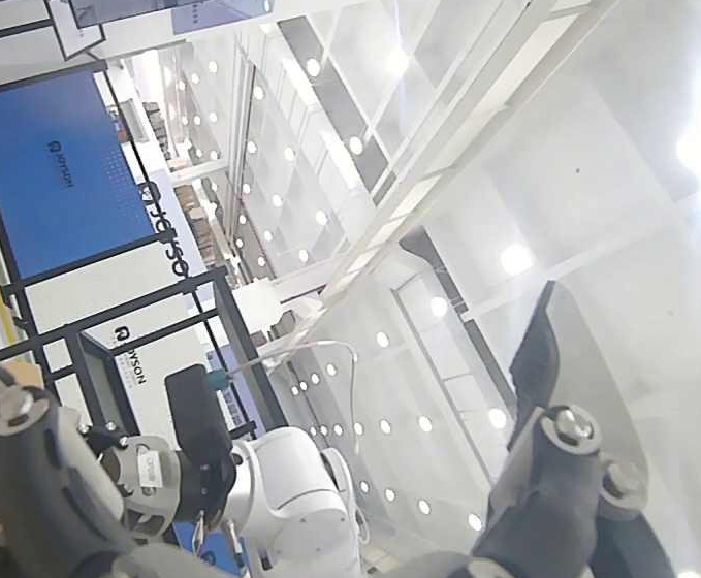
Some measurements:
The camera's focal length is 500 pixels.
Find the distance between point (18, 64) and the camera. Give it in meters. Leave out the unit.
=> 3.14
How far is point (644, 25) from where the picture was taken in meters? Leave out the unit.
=> 4.42
How far would I have to move to get from point (18, 64) to point (499, 59) in a straight line in meters? Leave out the unit.
=> 4.02
Let me know the depth of point (59, 236). Give it in meters. Leave out the unit.
=> 3.11
Quick one: depth of point (320, 86) in meters? Leave out the unit.
=> 5.51
How much distance separates the camera from point (499, 59) in meters? Leave out the unit.
=> 4.59
Along the viewing direction, how far away is point (455, 93) in meters? Leave out the unit.
=> 5.07
